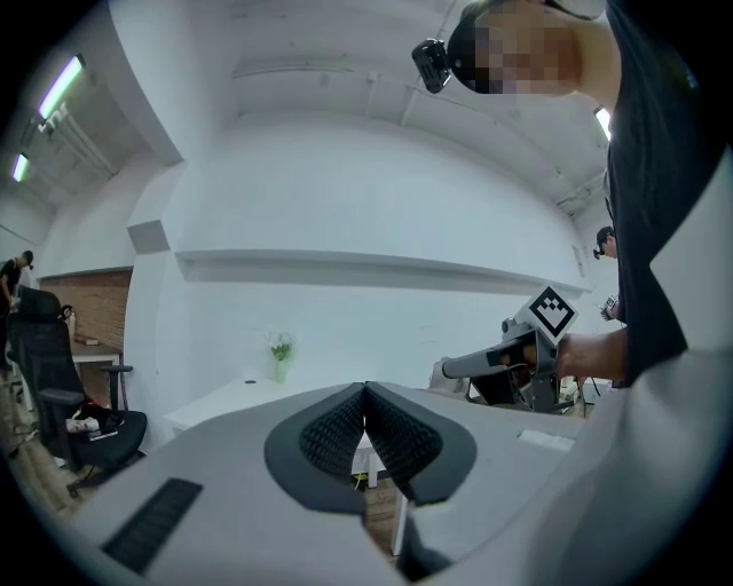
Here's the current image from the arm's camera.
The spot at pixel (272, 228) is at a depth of 0.91m.
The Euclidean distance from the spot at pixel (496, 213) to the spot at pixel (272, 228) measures 1.86m.
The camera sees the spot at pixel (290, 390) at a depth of 0.75m.
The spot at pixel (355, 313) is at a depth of 1.07m.
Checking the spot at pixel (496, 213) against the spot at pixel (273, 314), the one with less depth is the spot at pixel (273, 314).
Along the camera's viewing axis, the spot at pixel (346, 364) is 1.00m out.
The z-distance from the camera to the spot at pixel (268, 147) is 1.02m.
